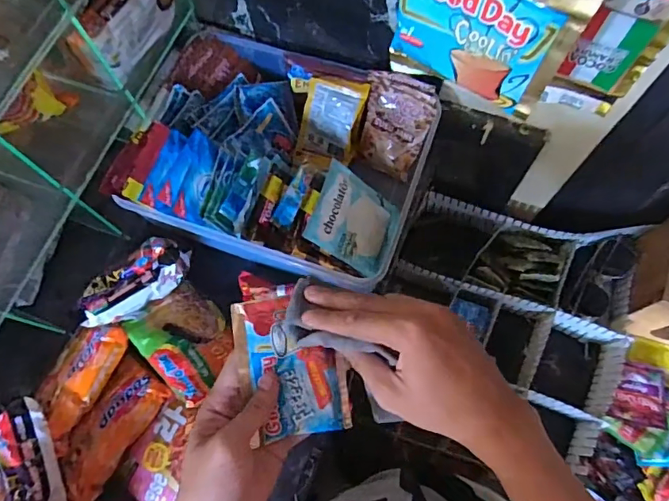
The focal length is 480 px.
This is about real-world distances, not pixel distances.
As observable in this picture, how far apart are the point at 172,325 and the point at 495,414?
0.347 metres

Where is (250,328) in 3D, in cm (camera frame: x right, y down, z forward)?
(-6.7, 6.2, 37.9)

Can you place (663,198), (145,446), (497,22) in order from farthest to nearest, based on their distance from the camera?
(663,198)
(145,446)
(497,22)

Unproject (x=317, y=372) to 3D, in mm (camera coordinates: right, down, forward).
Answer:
(-14, 100, 393)

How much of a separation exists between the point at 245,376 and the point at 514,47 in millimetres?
296

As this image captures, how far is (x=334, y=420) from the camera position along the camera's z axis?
398mm

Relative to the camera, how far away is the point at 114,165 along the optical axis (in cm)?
52.2

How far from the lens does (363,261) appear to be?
521 mm

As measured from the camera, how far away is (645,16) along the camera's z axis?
24.2 cm

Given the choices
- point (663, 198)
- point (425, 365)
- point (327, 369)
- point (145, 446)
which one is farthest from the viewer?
point (663, 198)

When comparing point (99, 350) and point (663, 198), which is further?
point (663, 198)

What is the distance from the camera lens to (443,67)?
258 millimetres

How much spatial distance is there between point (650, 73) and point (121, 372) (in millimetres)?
603

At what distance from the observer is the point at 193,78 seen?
59.5cm

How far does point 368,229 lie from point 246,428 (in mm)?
250

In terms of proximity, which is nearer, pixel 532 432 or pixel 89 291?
pixel 532 432

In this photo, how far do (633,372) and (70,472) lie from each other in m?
0.713

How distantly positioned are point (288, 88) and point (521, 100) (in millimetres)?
412

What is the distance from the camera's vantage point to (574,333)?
70.6cm

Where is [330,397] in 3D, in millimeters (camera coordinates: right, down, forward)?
(-3, 122, 397)

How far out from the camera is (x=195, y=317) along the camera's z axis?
0.534 meters

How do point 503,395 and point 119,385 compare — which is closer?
point 503,395

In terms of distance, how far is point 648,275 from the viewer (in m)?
0.641
